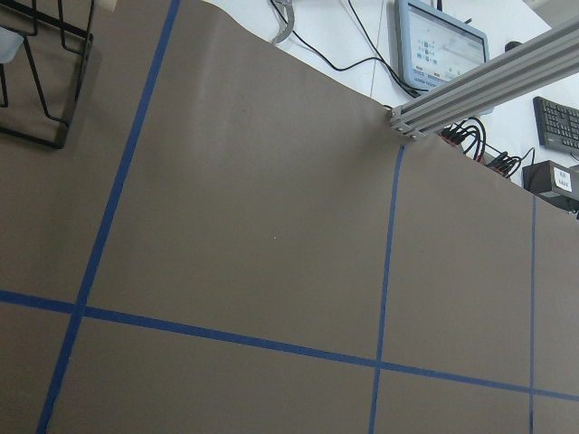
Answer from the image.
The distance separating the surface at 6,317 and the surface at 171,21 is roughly 37.6 cm.
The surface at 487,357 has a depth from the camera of 72.7 cm.
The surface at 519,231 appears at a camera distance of 83.5 cm.
